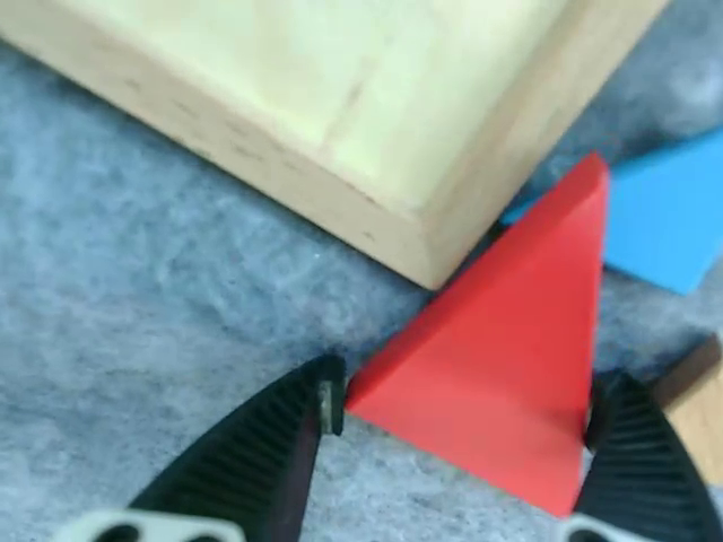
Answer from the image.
What's the distance to the red triangle @ <510, 328> from the camera position?
A) 189 mm
B) 89 mm
B)

which one is more distant the spot at pixel <412, 460> or the spot at pixel <388, 172>
A) the spot at pixel <412, 460>
B) the spot at pixel <388, 172>
A)

is the spot at pixel <468, 123> closer than 100 mm to the camera
A) Yes
B) No
A)

What is the true 3D distance from the spot at pixel <480, 355> to the red triangle @ <510, 328>?
8 mm

I'd like the distance from the camera to the spot at pixel <583, 348>.
A) 198 mm
B) 90 mm
B)

what is distance of the spot at pixel <679, 73> to the camera
A) 167 mm
B) 77 mm
C) 362 mm
B)

what is distance of the spot at pixel <430, 37> to the camera
A) 113 mm
B) 74 mm
B)

